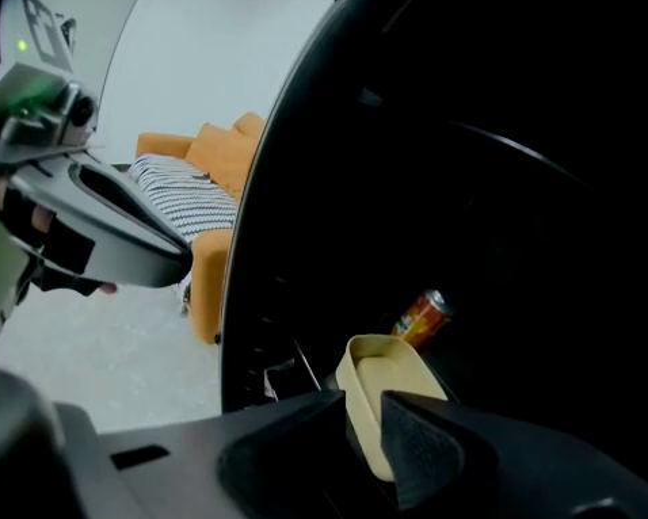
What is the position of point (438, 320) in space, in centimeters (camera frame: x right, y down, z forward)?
(15.9, 8.3, 24.7)

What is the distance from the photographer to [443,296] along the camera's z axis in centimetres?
26.3

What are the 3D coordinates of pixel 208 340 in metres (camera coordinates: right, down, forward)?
(-0.388, 0.252, 0.606)

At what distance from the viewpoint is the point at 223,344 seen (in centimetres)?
25.9

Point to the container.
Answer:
(388, 373)

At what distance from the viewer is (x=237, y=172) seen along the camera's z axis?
1.092 m

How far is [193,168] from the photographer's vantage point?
126.5 cm

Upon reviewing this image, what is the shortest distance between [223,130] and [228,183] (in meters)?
0.489

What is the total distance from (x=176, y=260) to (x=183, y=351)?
79.6 cm

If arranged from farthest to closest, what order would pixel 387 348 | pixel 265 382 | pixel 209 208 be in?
pixel 209 208 > pixel 265 382 > pixel 387 348

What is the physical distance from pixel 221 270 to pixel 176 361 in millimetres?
466

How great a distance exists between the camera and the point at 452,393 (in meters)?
0.250

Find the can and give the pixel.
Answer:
[419, 317]

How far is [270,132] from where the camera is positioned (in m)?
0.148

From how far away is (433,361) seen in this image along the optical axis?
0.936 ft

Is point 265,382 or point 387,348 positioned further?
point 265,382

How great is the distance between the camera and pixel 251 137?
1.138 meters

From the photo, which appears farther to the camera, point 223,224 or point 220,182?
point 220,182

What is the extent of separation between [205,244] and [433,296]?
0.491 meters
